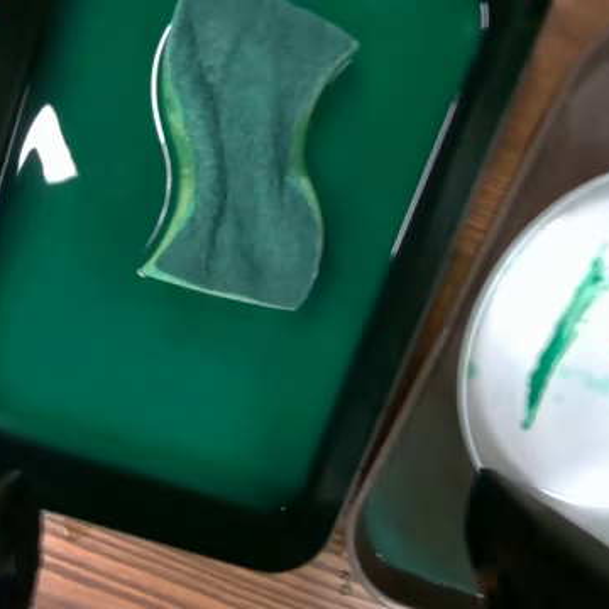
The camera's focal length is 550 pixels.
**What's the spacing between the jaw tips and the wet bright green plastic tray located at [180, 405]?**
6 inches

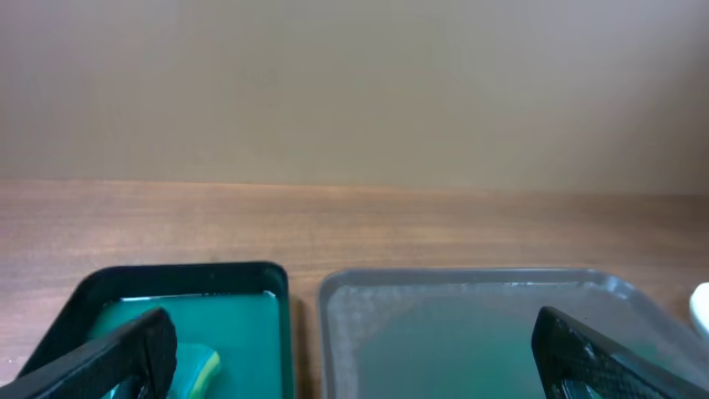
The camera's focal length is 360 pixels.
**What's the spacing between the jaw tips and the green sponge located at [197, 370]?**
9 inches

